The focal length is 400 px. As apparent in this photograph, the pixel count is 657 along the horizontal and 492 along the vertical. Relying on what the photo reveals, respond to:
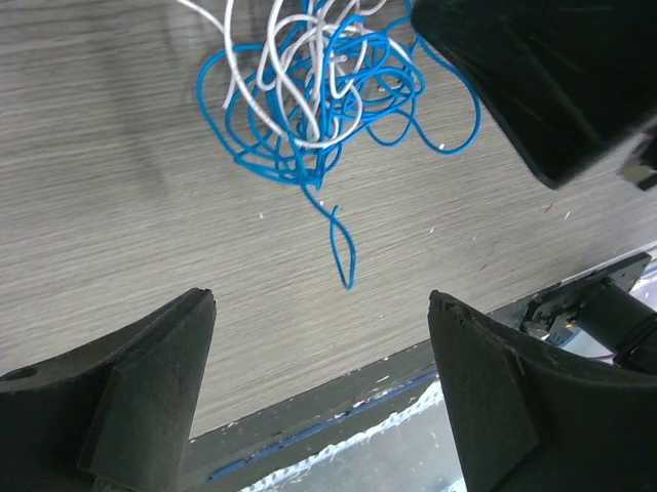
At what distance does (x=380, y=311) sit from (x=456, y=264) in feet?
0.23

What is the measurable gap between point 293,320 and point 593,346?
0.51m

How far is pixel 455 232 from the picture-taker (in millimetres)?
291

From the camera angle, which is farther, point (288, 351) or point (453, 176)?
point (288, 351)

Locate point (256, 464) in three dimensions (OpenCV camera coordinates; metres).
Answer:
(-0.063, 0.188, 0.346)

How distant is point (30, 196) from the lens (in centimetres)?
15.4

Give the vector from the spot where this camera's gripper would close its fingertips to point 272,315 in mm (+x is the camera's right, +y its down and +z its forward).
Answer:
(-33, 24, 105)

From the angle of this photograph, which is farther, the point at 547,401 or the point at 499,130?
the point at 499,130

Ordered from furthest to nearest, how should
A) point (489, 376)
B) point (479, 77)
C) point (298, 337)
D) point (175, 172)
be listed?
point (298, 337) → point (175, 172) → point (479, 77) → point (489, 376)

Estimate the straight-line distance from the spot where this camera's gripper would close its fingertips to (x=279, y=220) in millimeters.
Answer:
77

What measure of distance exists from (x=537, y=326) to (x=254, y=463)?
1.063 ft

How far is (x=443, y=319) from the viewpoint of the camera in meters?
0.13

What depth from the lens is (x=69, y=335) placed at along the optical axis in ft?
0.65

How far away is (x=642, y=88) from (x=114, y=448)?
0.14 meters

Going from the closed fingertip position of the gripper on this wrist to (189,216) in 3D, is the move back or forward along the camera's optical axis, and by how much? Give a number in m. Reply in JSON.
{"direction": "forward", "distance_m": 0.041}

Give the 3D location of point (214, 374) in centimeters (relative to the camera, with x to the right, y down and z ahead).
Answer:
(-7.5, 8.2, 26.1)

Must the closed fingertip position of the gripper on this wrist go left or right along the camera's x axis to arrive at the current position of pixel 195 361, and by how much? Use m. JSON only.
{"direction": "left", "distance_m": 0.039}

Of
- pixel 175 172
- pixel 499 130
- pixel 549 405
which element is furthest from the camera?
pixel 499 130

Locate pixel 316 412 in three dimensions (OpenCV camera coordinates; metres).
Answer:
(-0.011, 0.143, 0.349)

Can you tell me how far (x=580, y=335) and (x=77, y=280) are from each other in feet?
1.85

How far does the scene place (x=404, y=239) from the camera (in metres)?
0.27

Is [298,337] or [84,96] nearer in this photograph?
[84,96]

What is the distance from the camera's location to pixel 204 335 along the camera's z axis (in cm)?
13.7

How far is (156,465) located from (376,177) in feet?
0.57

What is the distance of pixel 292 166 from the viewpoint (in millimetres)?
193

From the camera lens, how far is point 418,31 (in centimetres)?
13.9

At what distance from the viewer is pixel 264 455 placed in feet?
1.13
